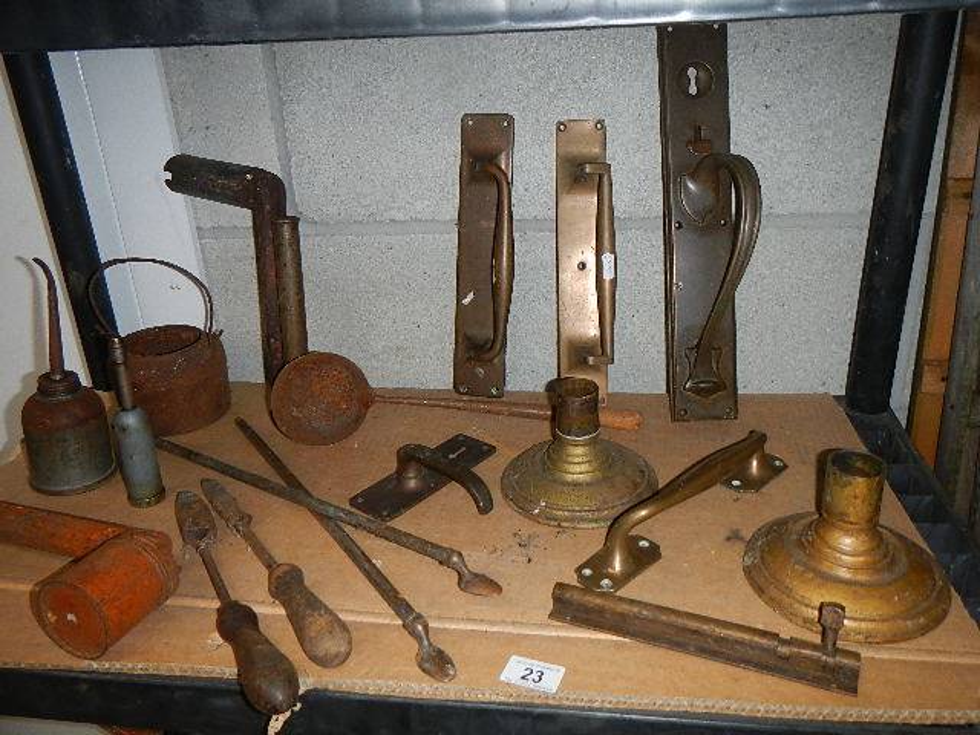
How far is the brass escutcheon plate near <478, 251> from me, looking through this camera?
Around 125.6 centimeters.
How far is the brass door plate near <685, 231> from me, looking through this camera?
Around 120.8 centimeters.
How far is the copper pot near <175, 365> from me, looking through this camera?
Around 121.9 centimeters.
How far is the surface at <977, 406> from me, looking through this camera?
Around 130.4 centimeters.
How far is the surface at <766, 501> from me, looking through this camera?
Around 109.8 centimeters.
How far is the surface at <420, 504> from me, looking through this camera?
Around 111.5 centimeters.
